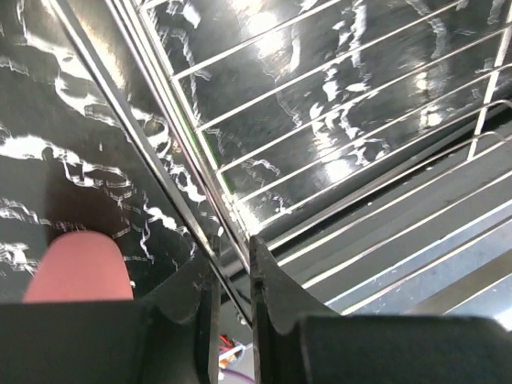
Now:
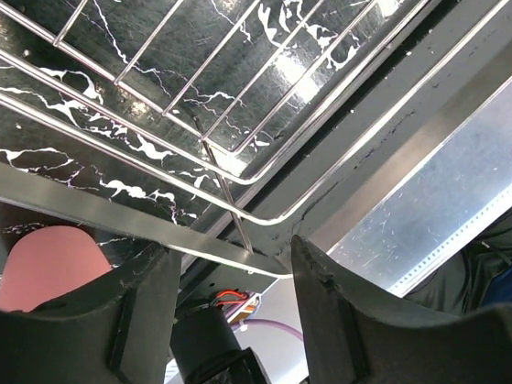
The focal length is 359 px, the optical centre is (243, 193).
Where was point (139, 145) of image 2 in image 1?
[185, 186]
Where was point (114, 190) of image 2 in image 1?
[152, 216]
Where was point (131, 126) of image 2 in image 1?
[186, 169]
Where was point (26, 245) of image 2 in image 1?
[67, 242]
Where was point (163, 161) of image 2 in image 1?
[199, 204]
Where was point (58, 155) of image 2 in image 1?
[120, 178]
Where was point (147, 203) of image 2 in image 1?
[174, 235]
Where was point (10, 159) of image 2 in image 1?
[84, 171]
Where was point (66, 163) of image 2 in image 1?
[124, 185]
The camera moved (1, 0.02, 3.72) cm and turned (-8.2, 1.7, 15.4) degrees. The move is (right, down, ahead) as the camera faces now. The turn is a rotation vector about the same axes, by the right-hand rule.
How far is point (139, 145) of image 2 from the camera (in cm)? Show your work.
Match in image 1: (185, 186)
Lens distortion: small
Without the rotation = (185, 186) rotated by (8.2, -1.7, -15.4) degrees = (167, 152)
Disparity in x = 167 - 139 = 28 px
Pixels from centre = 167 - 243 = -76 px
Depth = (focal length * move right - pixels from centre * move ahead) / disparity = (359 * 1 - (-76) * 3.72) / 28 = (359 - (-282.72)) / 28 = 641.72 / 28 = 22.9 cm
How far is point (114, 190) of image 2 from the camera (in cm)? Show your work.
Match in image 1: (152, 216)
Lens distortion: small
Without the rotation = (152, 216) rotated by (8.2, -1.7, -15.4) degrees = (144, 190)
Disparity in x = 144 - 114 = 30 px
Pixels from centre = 144 - 243 = -99 px
Depth = (focal length * move right - pixels from centre * move ahead) / disparity = (359 * 1 - (-99) * 3.72) / 30 = (359 - (-368.28)) / 30 = 727.28 / 30 = 24.2 cm
